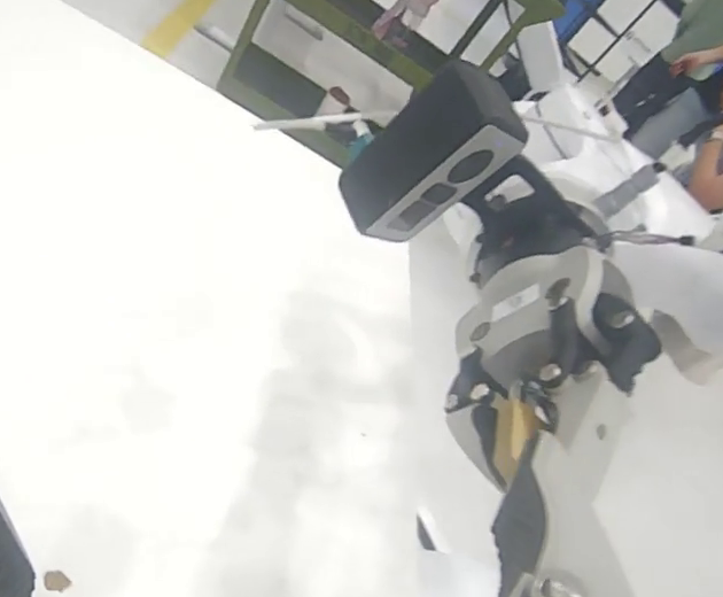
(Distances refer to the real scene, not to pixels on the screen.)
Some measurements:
Distance (the spot at (72,188), the spot at (273,356)):
0.208 meters
deeper of the spot at (426,243) and the spot at (72,188):
The spot at (426,243)
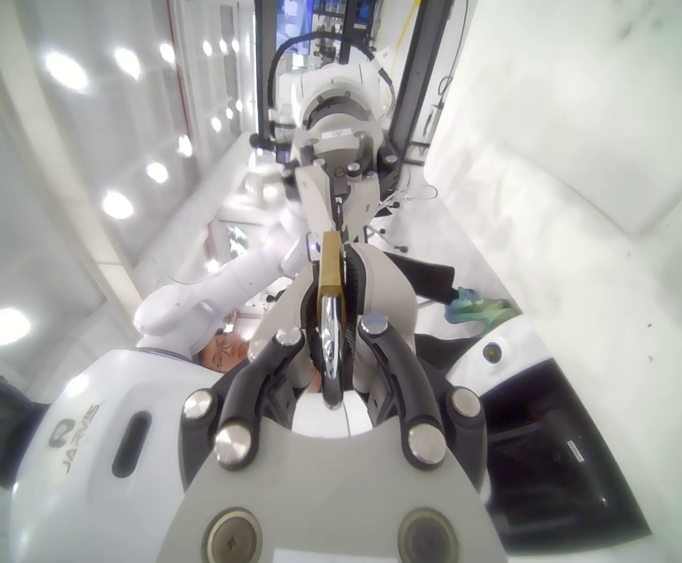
Distance (the brass padlock at (330,264), the spot at (500,249)):
0.266 meters
deeper of the spot at (589,39) and the brass padlock at (330,264):
The spot at (589,39)
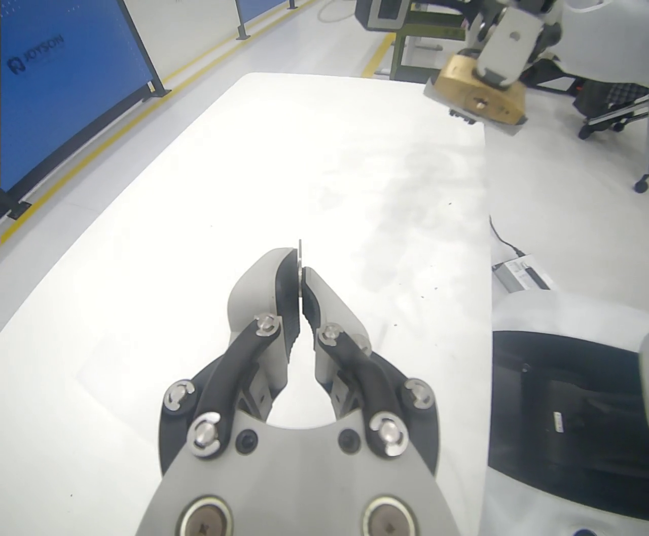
Distance (the spot at (157,37), the spot at (225,208)):
2.552 meters
deeper of the spot at (156,48) and the spot at (225,208):
The spot at (156,48)
